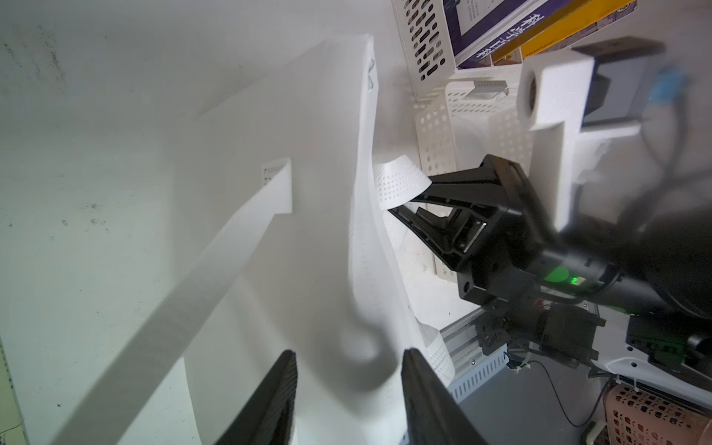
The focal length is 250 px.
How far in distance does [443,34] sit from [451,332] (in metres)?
0.455

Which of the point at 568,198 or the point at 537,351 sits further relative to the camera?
the point at 537,351

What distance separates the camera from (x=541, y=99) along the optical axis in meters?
0.121

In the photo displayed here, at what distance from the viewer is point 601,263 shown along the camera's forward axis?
0.151 meters

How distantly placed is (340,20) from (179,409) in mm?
529

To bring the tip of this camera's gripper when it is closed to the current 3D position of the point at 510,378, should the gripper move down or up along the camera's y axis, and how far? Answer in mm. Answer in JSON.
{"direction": "down", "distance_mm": 258}

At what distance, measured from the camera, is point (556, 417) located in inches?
22.66

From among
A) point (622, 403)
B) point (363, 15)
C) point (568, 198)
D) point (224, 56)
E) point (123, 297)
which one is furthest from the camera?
point (622, 403)

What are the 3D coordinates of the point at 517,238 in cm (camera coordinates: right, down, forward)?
(10.3, 1.1, 15.5)

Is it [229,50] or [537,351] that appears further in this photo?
[537,351]

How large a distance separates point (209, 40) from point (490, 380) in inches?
27.46

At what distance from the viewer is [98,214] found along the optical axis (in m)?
0.260

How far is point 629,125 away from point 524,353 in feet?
1.742

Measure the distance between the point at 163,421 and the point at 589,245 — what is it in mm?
424

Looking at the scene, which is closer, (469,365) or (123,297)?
(123,297)

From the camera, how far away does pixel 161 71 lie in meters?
0.286

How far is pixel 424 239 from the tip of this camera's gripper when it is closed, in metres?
0.124

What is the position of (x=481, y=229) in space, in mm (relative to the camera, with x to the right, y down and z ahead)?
(85, 6, 164)

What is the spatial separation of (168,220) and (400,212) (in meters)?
0.264

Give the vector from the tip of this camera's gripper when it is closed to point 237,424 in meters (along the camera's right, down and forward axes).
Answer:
(-0.028, -0.003, -0.034)

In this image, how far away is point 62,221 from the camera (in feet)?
0.817

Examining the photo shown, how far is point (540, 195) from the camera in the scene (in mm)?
159

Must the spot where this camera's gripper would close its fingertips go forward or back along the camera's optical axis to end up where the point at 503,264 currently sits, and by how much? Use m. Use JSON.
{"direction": "forward", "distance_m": 0.058}

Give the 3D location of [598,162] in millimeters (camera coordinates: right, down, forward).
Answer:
(128, -28, 130)

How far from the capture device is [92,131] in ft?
0.852

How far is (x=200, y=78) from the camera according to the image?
302 millimetres

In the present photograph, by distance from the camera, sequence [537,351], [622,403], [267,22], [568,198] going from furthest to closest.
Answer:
[622,403]
[537,351]
[267,22]
[568,198]
